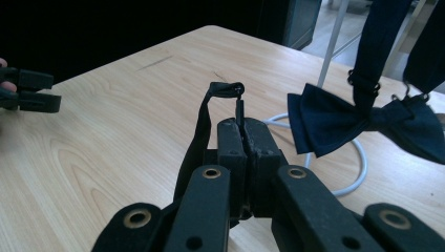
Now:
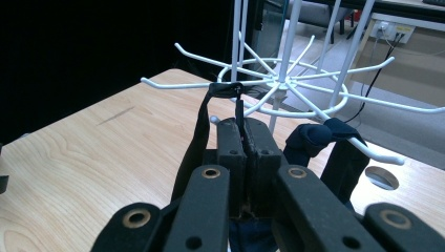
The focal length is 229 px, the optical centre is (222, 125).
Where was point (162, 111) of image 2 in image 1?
[200, 60]
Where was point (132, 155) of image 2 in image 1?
[172, 95]
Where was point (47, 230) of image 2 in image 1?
[95, 151]
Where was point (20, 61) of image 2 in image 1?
[64, 25]
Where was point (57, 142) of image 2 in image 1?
[100, 83]
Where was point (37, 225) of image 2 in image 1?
[86, 146]
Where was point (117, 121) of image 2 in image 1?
[156, 67]
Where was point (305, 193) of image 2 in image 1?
on the gripper
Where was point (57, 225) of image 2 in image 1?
[103, 148]
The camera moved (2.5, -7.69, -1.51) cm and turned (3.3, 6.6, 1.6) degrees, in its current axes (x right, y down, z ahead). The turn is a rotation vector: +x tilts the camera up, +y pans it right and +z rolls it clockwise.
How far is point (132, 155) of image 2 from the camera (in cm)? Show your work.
In image 1: (172, 95)
Lens distortion: small
With the camera's turn undone = (172, 95) rotated by (-3.3, -6.6, -1.6) degrees = (143, 109)
Parallax in y = 109 - 155 = -46 px
Pixels from centre = 109 - 125 = -16 px
Depth = (focal length * move down - pixels from centre * move ahead) / parallax = (229 * (-7.69) - (-16) * (-1.51)) / (-46) = (-1761.01 - 24.16) / (-46) = -1785.17 / (-46) = 38.8 cm
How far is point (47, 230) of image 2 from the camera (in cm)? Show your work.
In image 1: (95, 151)
Lens distortion: small
With the camera's turn undone = (95, 151) rotated by (-3.3, -6.6, -1.6) degrees = (58, 171)
Parallax in y = 171 - 230 = -59 px
Pixels from centre = 171 - 125 = 46 px
Depth = (focal length * move down - pixels from centre * move ahead) / parallax = (229 * (-7.69) - 46 * (-1.51)) / (-59) = (-1761.01 - (-69.46)) / (-59) = -1691.55 / (-59) = 28.7 cm
